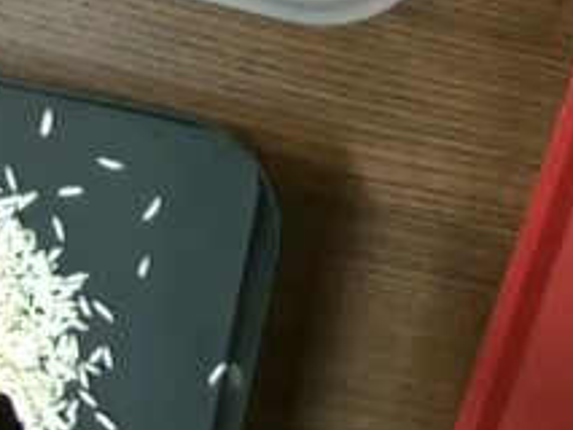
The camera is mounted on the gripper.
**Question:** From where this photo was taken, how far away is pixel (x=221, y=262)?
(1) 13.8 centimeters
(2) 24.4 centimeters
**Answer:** (2)

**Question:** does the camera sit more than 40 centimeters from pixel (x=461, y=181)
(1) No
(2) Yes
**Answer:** (1)

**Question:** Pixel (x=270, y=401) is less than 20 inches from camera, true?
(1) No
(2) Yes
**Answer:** (2)

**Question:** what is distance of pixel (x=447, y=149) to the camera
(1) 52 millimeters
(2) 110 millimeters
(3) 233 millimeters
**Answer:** (3)

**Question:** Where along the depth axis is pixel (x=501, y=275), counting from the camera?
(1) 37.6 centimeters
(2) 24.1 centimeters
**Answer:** (2)

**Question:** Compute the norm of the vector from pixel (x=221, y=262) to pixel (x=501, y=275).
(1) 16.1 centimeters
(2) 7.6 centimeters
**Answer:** (2)

